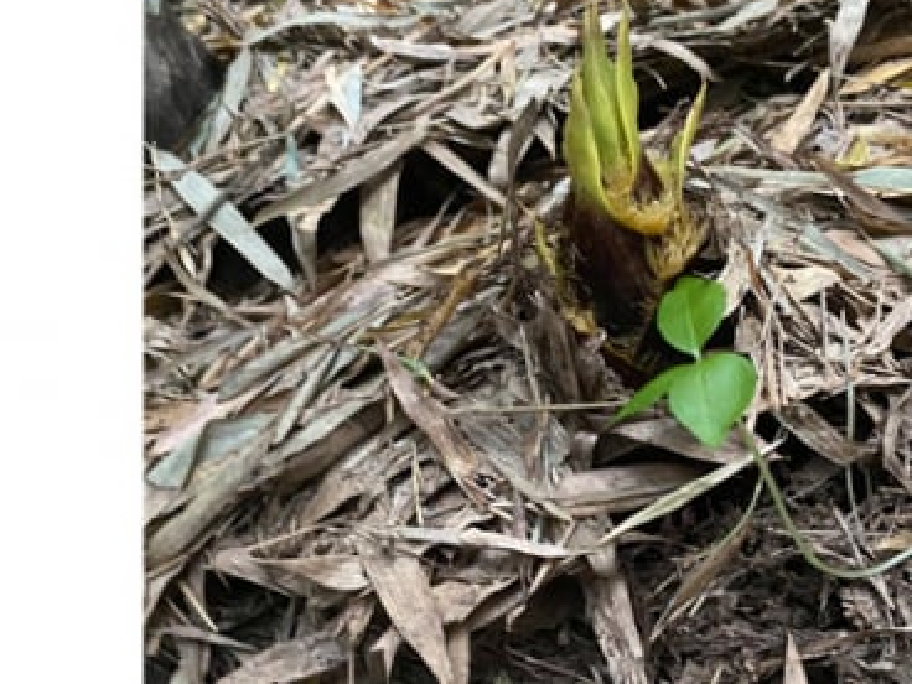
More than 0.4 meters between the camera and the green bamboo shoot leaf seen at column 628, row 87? yes
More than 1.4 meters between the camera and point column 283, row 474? no
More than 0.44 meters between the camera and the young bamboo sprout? yes
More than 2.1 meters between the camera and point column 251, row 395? no
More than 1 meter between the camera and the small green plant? no
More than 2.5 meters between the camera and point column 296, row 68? no
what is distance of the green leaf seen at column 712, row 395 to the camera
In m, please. 0.846 meters
